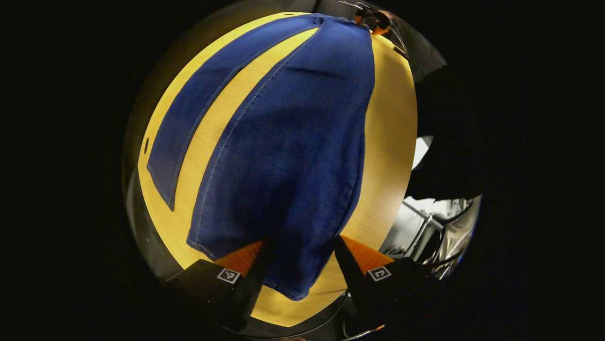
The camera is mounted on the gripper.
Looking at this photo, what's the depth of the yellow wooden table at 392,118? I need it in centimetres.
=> 17.2
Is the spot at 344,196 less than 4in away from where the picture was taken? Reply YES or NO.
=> NO
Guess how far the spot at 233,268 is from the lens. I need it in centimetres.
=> 7.9
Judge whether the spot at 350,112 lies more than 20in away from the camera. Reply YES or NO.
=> NO
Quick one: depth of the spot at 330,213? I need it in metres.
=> 0.158
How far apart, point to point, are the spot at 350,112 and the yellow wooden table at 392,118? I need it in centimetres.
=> 6.6
